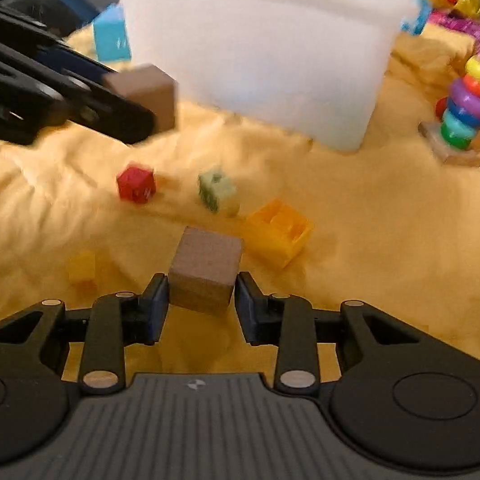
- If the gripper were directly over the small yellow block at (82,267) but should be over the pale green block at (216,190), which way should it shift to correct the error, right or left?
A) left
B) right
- B)
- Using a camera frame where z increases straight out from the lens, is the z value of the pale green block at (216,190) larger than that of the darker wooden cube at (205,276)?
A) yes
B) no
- A)
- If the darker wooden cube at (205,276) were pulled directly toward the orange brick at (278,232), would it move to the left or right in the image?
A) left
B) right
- B)
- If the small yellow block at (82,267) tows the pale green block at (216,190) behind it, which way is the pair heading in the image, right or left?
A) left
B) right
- A)
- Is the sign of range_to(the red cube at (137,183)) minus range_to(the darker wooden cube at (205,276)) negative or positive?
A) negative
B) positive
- B)
